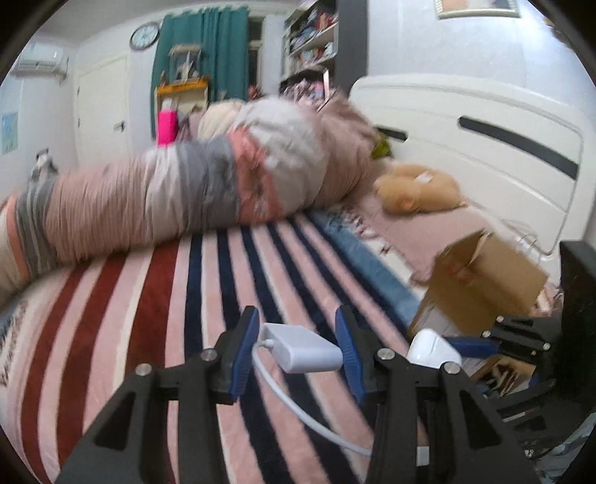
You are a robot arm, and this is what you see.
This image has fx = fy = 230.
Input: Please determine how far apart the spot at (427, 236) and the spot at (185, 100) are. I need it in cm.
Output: Best guess: 280.5 cm.
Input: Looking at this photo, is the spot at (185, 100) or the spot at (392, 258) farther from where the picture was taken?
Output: Probably the spot at (185, 100).
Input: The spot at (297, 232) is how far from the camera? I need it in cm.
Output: 62.5 cm from the camera.
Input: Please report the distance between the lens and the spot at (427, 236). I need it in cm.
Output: Roughly 47.1 cm.
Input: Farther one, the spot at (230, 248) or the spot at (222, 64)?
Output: It would be the spot at (222, 64).
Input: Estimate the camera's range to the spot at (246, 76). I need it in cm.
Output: About 209.4 cm from the camera.
